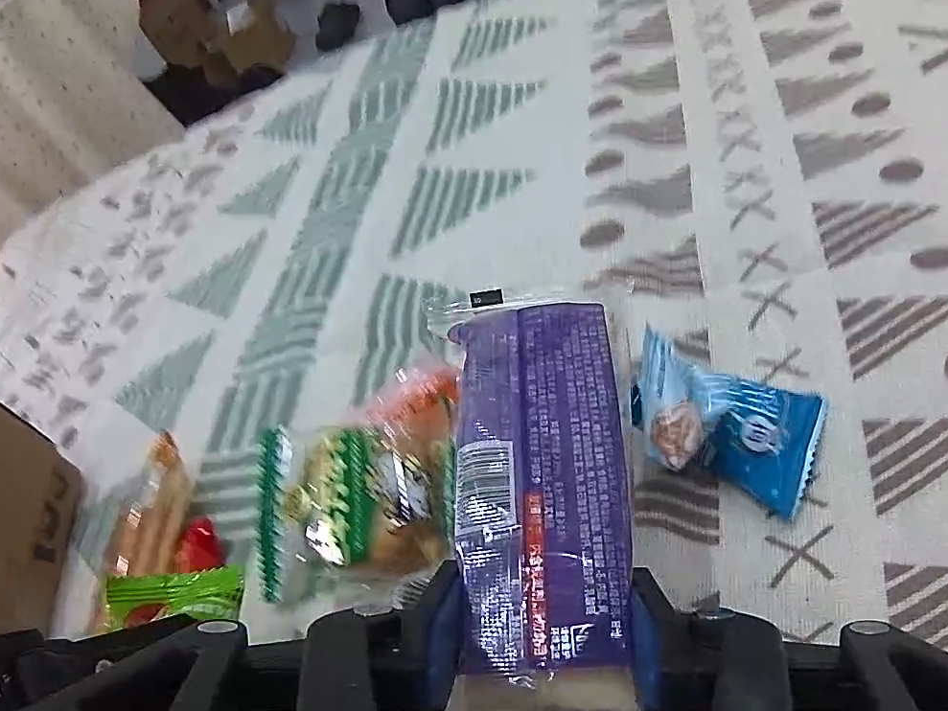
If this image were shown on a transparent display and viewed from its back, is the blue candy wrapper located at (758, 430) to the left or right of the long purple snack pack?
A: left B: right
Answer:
A
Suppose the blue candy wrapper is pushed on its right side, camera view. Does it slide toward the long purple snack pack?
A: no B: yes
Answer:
B
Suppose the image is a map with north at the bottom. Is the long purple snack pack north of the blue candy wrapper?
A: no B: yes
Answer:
B
